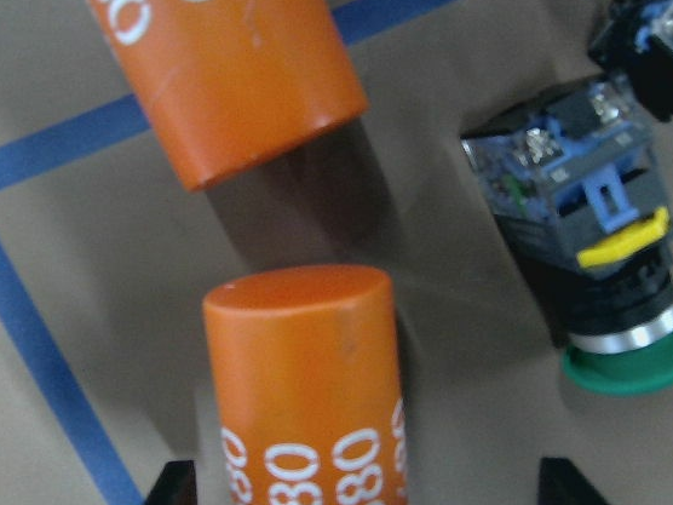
From the lens, point (389, 113) is about 15.3 centimetres away.
Taking depth into account, point (639, 247) and point (351, 328) are 7.0 centimetres apart.
Depth-wise, point (134, 408) exceeds point (639, 247) by 2.7 centimetres.
The range from the camera to point (131, 283) is 15.1 centimetres.
In the comparison between point (351, 328) and point (210, 235), the closer to the camera is point (351, 328).
A straight line from point (389, 113) to point (134, 408) would be 10.9 centimetres long.
